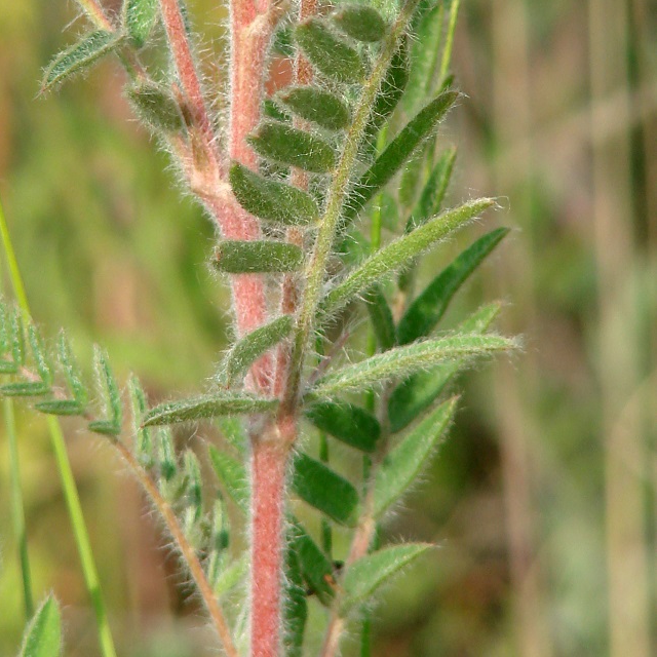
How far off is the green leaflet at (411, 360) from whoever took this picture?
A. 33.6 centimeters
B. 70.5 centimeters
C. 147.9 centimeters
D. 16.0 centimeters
D.
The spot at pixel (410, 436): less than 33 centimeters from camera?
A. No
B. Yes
B.
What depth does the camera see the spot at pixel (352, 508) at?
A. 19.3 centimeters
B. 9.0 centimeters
A.
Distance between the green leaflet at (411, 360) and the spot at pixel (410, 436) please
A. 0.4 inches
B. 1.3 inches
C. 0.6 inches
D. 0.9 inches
B.
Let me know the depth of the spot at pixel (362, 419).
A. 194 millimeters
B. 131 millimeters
A.
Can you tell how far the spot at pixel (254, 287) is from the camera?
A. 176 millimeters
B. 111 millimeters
A.
